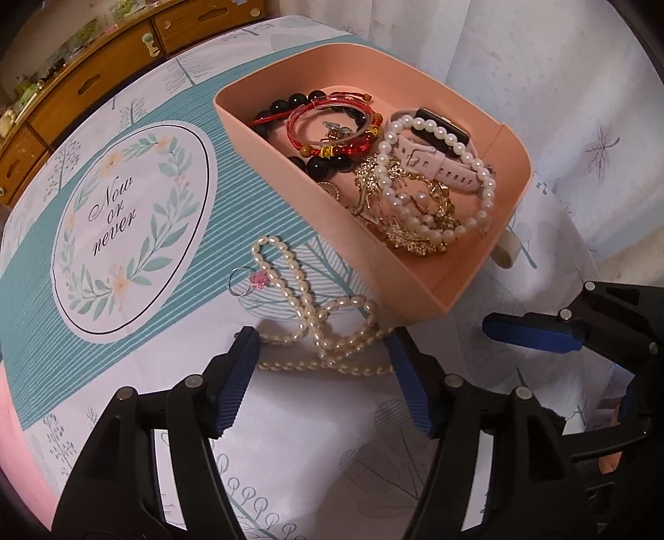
**Question:** How far would I have to move to get from the spot at pixel <485, 387> to the spot at pixel <288, 291> in a straight line in centimeters? Just the number.
**Answer:** 13.1

**Question:** How far would I have to move to get from the spot at pixel <281, 376> to the spot at pixel <359, 135> in a straight line in centimeters? Just the number.
**Answer:** 14.2

**Question:** How far would I have to move to get from the spot at pixel <141, 237> to the spot at pixel <431, 371> in a straight line in centimeters? Just the number.
**Answer:** 19.0

